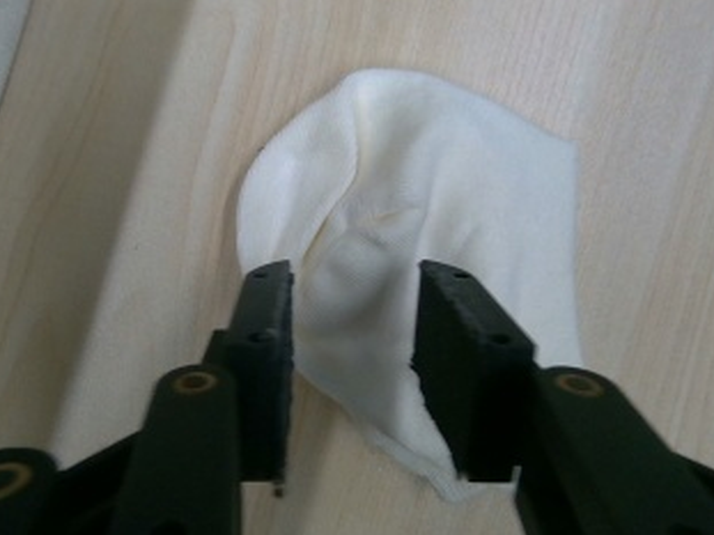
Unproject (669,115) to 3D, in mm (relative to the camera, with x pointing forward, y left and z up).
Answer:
(141, -83, 41)

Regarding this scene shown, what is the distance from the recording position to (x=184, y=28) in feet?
0.40

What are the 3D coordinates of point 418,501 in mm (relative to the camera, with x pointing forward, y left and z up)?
(139, -17, -65)

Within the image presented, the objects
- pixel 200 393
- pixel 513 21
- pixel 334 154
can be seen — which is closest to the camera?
pixel 200 393

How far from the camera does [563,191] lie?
13.7cm

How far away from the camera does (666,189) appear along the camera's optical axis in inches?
5.60

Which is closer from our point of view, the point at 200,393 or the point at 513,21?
the point at 200,393

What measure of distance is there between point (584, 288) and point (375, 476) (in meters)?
0.08

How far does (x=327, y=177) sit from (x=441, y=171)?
25 mm

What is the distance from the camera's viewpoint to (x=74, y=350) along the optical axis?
0.12 m

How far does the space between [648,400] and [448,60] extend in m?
0.11

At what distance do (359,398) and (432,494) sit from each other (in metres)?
0.04

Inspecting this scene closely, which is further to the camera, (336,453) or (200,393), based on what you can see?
(336,453)

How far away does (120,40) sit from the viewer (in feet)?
0.39

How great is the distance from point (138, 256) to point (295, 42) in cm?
6.7

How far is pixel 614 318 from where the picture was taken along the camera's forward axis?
0.469ft

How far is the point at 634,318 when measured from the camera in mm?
144

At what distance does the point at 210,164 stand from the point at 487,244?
7.0cm

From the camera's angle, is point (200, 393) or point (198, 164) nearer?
point (200, 393)

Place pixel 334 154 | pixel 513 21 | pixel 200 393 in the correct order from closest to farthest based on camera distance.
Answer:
1. pixel 200 393
2. pixel 334 154
3. pixel 513 21

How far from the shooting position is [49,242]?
119 mm

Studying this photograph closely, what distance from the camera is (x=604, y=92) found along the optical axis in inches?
5.42

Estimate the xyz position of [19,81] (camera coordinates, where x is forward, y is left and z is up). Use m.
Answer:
(0.116, 0.083, 0.046)
